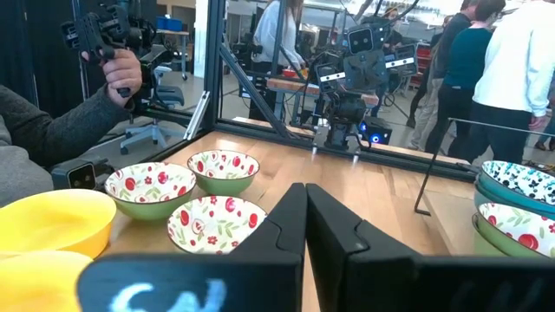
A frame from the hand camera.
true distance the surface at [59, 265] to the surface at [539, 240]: 20.7 in
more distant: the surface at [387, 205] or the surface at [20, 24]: the surface at [20, 24]
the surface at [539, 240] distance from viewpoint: 13.4 in
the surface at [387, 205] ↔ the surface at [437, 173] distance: 10.9 in
